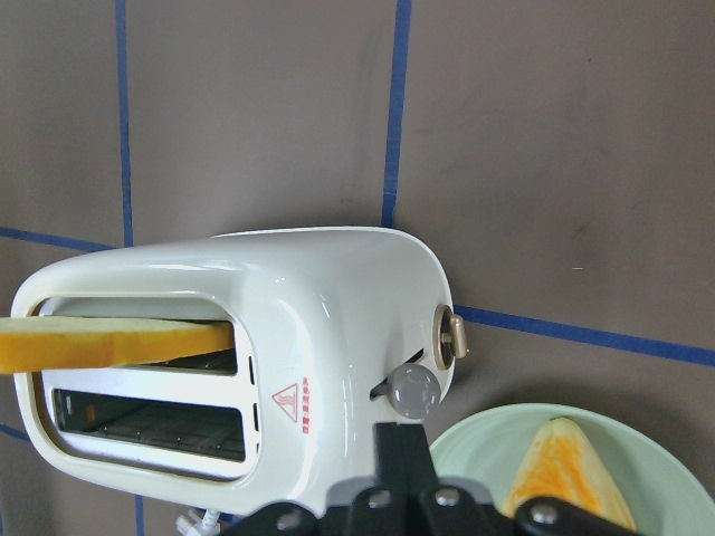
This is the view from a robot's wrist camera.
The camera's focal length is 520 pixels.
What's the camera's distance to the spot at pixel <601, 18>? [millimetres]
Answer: 279mm
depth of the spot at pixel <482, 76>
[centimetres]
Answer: 31.0cm
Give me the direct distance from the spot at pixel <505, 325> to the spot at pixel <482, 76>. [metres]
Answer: 0.156m
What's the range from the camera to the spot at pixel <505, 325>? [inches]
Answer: 13.2in
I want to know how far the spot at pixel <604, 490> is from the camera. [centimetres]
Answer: 28.0cm
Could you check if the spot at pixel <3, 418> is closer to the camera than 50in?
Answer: yes
